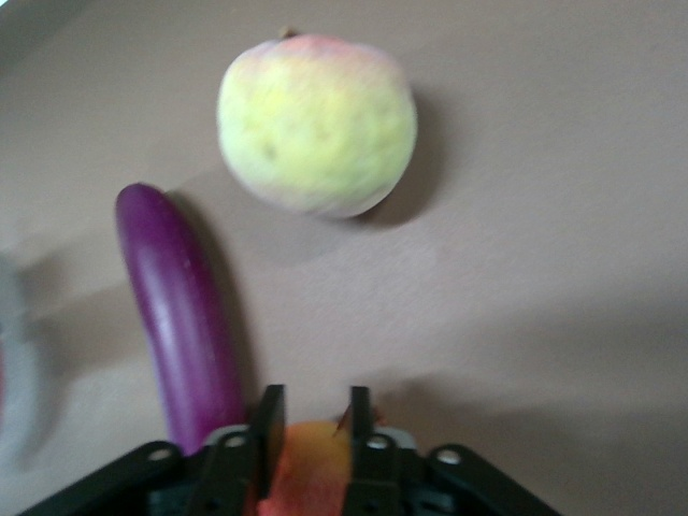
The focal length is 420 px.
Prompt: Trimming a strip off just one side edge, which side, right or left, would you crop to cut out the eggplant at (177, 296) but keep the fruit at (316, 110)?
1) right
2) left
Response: 2

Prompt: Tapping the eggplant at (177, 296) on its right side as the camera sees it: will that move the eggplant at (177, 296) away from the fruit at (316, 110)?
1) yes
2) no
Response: 1

